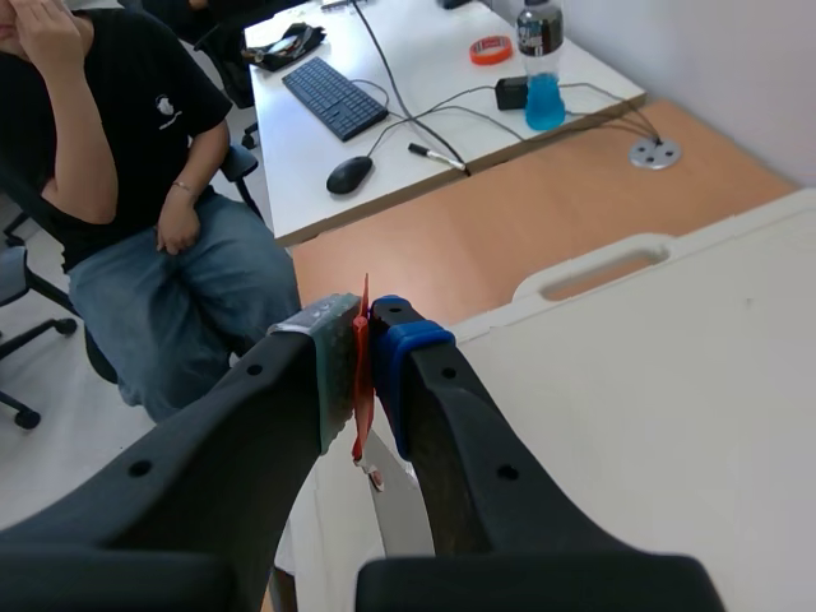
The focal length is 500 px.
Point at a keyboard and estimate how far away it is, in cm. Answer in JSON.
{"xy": [334, 96], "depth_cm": 109.7}
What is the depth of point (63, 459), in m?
1.55
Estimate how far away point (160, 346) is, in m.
1.04
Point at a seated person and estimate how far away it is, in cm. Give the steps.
Pixel: (140, 205)
Edge pixels: (46, 231), (228, 127)
Apparent span = sqrt((228 - 46)^2 + (231 - 127)^2) = 210 px
Actual span: about 44.9 cm
Depth = focal length * actual span / apparent span = 500 * 44.9 / 210 = 106.9 cm
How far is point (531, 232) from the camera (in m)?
0.73
